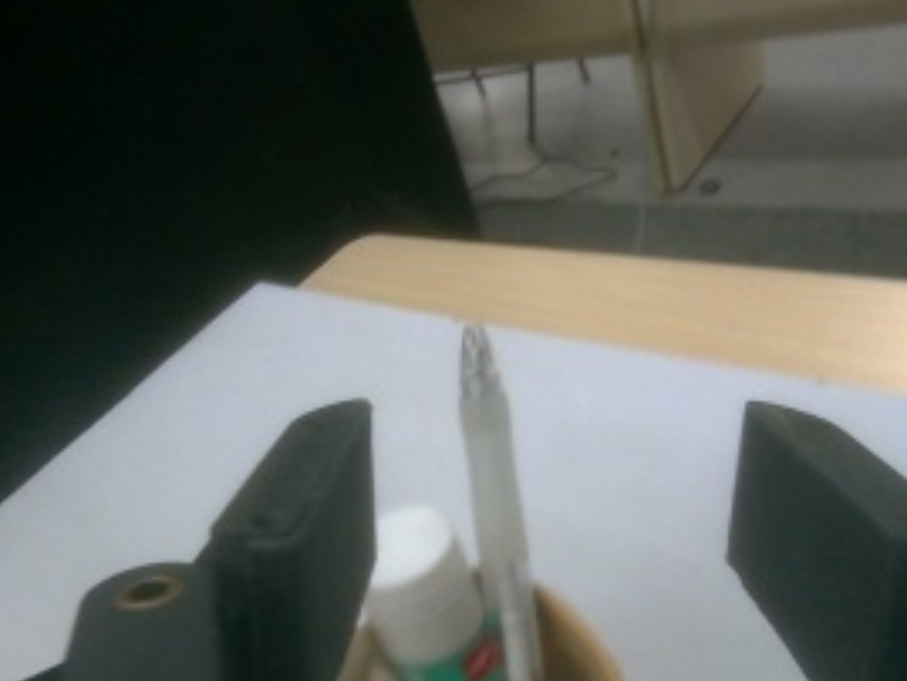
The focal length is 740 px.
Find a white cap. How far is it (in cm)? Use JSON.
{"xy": [423, 601], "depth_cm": 15.6}
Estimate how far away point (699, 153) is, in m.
1.790
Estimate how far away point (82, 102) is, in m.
0.855
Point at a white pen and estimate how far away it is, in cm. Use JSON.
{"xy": [507, 581], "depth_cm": 16.9}
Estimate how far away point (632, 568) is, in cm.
26.7
